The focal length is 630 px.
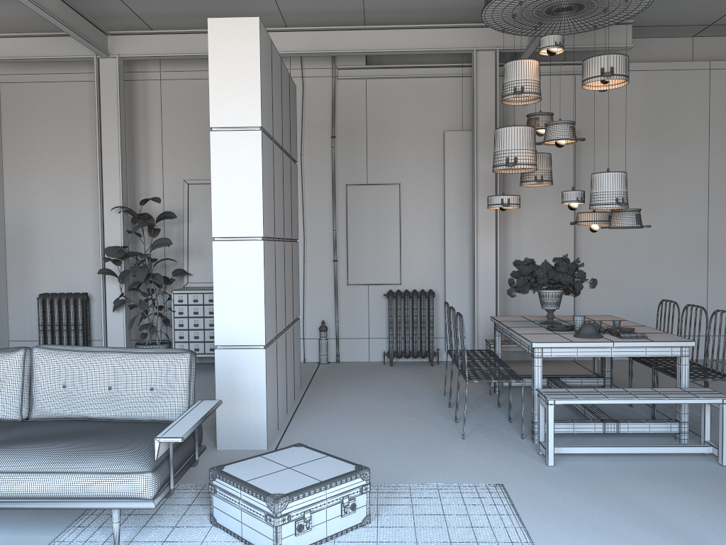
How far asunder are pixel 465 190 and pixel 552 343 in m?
3.66

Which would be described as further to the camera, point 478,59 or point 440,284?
point 440,284

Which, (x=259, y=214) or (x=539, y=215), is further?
(x=539, y=215)

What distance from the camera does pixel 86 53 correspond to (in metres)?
7.68

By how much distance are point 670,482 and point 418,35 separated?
18.5ft

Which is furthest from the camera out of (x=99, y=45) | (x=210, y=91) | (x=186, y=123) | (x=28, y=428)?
(x=186, y=123)

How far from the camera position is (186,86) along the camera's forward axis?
8.30m

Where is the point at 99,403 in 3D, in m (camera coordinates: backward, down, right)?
(-3.79, 0.79, -1.59)

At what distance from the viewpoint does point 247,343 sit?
4.76m

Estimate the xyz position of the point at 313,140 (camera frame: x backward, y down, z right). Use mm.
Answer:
(-8287, -1733, -659)

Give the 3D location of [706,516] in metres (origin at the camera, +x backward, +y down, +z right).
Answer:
(-3.53, 1.37, 1.93)

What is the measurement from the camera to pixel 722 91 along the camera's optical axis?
26.6ft

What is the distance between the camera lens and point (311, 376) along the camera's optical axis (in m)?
7.48

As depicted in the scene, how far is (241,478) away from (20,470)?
109cm

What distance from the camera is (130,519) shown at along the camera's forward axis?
3.59m

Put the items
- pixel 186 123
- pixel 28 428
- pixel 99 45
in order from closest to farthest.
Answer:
pixel 28 428
pixel 99 45
pixel 186 123

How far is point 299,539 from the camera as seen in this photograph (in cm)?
316

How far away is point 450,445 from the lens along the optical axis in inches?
191

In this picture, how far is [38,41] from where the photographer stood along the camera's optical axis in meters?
7.69

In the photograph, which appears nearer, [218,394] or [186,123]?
[218,394]

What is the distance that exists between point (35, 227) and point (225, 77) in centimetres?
512

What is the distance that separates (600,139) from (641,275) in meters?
1.86

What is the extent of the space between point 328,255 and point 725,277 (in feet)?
17.1
